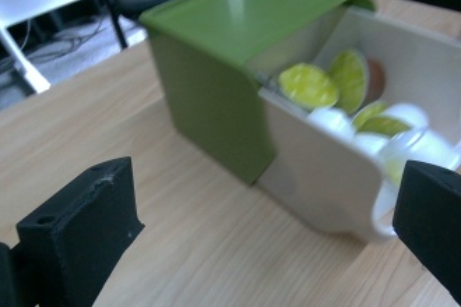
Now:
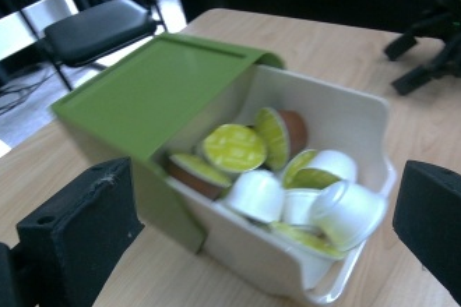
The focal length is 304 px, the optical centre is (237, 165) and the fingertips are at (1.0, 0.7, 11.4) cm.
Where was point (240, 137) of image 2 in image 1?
[315, 78]
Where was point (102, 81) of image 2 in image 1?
[191, 2]
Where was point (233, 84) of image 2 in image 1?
[319, 22]
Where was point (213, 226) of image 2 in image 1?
[286, 147]
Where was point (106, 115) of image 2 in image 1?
[197, 27]
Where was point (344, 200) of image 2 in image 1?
[420, 144]
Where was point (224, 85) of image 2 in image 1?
[312, 18]
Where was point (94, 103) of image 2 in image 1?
[185, 18]
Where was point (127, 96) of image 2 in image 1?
[217, 16]
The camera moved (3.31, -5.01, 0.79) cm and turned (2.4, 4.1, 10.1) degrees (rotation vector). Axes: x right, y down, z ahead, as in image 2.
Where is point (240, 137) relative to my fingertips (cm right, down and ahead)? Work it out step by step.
Match in image 1: (315, 78)
Lens distortion: small
With the camera's turn undone = (315, 78) rotated by (-2.4, -4.1, -10.1) degrees = (277, 83)
Parallax in y = 83 - 137 = -54 px
Pixels from centre = 83 - 165 = -82 px
Depth = (focal length * move down - pixels from centre * move ahead) / parallax = (304 * (-5.01) - (-82) * 0.79) / (-54) = (-1523.04 - (-64.78)) / (-54) = -1458.26 / (-54) = 27.0 cm
Right of the camera = (x - centre x) * depth / focal length = (240 - 237) * 27.0 / 304 = 0.3 cm
Down from the camera = (y - centre y) * depth / focal length = (137 - 165) * 27.0 / 304 = -2.5 cm
Offset = (right, down, depth) - fingertips = (0.3, -2.5, 27.0) - (1.0, 0.7, 11.4) = (-0.7, -3.2, 15.6) cm
If I closed now, would that point be between the fingertips? no
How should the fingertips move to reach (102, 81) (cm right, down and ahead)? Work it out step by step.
Match in image 1: (191, 2)
Lens distortion: small
With the camera's turn undone = (191, 2) rotated by (-2.4, -4.1, -10.1) degrees = (143, 28)
Parallax in y = 28 - 81 = -53 px
Pixels from centre = 28 - 165 = -137 px
Depth = (focal length * move down - pixels from centre * move ahead) / parallax = (304 * (-5.01) - (-137) * 0.79) / (-53) = (-1523.04 - (-108.23)) / (-53) = -1414.81 / (-53) = 26.7 cm
Right of the camera = (x - centre x) * depth / focal length = (102 - 237) * 26.7 / 304 = -11.9 cm
Down from the camera = (y - centre y) * depth / focal length = (81 - 165) * 26.7 / 304 = -7.4 cm
Offset = (right, down, depth) - fingertips = (-11.9, -7.4, 26.7) - (1.0, 0.7, 11.4) = (-12.9, -8.1, 15.3) cm
If I closed now, would that point be between the fingertips? no
